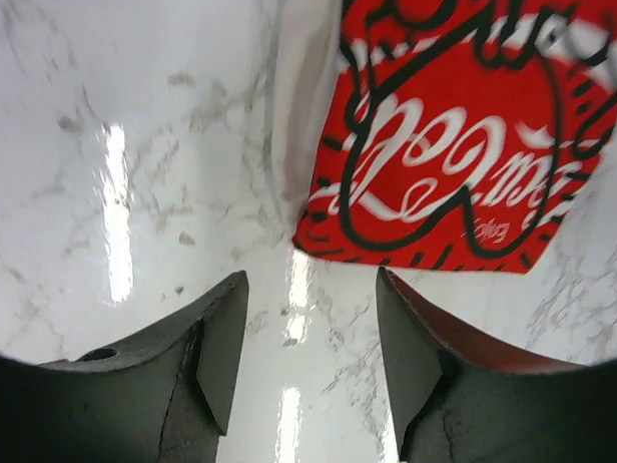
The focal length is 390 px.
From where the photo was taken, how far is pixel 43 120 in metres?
0.203

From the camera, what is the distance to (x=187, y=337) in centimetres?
8.6

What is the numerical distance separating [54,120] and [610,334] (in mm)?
490

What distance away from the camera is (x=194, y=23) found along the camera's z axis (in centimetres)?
20.9

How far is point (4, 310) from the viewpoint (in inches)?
8.75

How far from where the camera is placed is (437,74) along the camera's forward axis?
0.685ft

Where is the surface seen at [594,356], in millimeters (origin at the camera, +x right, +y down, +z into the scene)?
(284, 124, 381)

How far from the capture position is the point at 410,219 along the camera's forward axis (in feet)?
0.765

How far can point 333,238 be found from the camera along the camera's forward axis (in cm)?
22.3

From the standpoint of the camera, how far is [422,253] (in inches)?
9.81

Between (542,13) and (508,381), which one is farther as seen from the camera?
(542,13)

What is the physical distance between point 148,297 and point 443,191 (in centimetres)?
19.0

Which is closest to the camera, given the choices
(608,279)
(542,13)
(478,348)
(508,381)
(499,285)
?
(508,381)

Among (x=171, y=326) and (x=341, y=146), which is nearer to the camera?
(x=171, y=326)

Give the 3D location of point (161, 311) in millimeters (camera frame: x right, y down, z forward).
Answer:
(-93, 50, 248)

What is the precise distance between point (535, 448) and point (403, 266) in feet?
0.681

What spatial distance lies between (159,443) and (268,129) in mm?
193

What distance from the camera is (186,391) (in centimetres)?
8.1

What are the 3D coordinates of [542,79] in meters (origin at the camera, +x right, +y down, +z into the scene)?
(0.138, -0.089, 0.227)

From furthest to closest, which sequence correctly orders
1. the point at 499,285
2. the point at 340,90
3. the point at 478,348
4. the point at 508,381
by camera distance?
the point at 499,285 → the point at 340,90 → the point at 478,348 → the point at 508,381

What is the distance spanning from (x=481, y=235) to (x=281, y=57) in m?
0.168

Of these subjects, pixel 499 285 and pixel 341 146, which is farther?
pixel 499 285

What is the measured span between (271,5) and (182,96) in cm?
7.1
